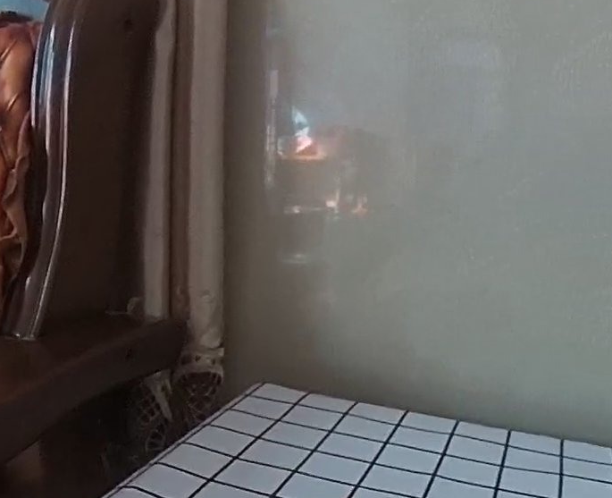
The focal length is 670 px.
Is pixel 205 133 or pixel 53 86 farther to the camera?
pixel 205 133

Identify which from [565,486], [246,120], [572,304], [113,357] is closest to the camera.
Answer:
[565,486]

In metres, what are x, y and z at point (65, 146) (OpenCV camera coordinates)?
(-0.200, -0.093, 0.537)

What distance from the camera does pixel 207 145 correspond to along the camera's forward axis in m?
0.65

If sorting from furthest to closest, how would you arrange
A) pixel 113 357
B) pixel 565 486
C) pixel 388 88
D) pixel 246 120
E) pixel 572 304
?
1. pixel 246 120
2. pixel 388 88
3. pixel 572 304
4. pixel 113 357
5. pixel 565 486

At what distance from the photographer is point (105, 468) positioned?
1.855ft

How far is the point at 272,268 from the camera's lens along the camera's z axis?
2.234 ft

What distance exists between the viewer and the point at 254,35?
66.4cm

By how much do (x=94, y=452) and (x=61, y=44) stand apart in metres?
0.36

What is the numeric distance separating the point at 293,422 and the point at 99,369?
17.2 cm

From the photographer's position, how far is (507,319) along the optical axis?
0.60m

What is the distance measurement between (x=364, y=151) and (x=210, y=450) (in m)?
0.31

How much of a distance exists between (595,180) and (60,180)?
0.46m

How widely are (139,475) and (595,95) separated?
496 millimetres

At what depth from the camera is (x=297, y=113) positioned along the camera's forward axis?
65.6 centimetres

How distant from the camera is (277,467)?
0.48m

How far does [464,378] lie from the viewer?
0.62 m

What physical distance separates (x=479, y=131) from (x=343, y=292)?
204 mm

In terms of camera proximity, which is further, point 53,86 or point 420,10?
point 420,10

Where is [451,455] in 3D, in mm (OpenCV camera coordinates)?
(117, 162, 508)

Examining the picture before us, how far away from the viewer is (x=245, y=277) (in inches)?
27.26

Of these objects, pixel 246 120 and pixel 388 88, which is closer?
pixel 388 88

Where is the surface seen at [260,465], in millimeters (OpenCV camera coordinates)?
(-34, 159, 477)
